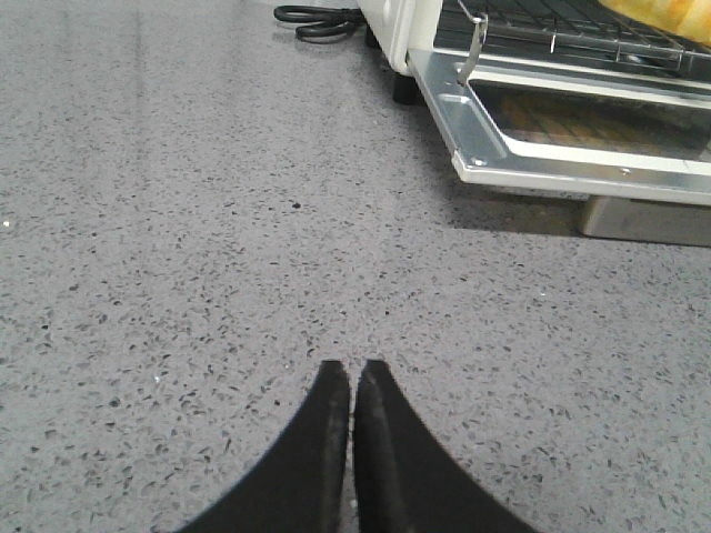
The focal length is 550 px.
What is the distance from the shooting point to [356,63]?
45.9 centimetres

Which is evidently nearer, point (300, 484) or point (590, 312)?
point (300, 484)

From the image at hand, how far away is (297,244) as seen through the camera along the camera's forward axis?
23.4 cm

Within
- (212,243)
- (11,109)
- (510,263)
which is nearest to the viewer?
(212,243)

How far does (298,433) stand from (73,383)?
109mm

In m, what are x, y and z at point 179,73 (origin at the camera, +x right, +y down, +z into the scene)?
(-0.121, -0.117, 0.377)

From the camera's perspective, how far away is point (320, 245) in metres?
0.24

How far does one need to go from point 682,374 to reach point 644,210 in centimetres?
9.1

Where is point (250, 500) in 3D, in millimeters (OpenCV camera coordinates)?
(-13, 31, 66)

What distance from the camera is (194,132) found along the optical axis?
307 millimetres

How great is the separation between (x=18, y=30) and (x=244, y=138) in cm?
22.0

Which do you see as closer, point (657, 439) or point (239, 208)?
point (657, 439)

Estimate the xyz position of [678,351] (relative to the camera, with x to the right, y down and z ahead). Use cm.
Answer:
(12.5, 4.2, 21.6)

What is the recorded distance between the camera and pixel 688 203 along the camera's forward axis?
26.3cm

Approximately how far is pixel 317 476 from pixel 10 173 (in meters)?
0.24

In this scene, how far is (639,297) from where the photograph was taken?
24.2cm

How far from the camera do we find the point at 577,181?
9.87 inches

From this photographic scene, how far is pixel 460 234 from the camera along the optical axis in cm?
26.1

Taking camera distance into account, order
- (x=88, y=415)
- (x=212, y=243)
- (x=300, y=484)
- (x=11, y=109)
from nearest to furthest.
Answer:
(x=300, y=484) → (x=88, y=415) → (x=212, y=243) → (x=11, y=109)

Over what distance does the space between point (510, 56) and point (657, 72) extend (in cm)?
11.3

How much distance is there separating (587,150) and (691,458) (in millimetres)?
158

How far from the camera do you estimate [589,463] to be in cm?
16.6

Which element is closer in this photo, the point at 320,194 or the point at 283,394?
the point at 283,394
